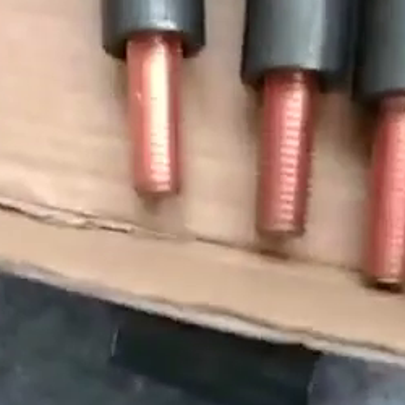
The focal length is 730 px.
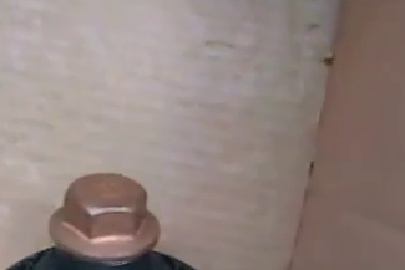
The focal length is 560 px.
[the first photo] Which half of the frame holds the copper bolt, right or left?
right
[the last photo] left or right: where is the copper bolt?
left
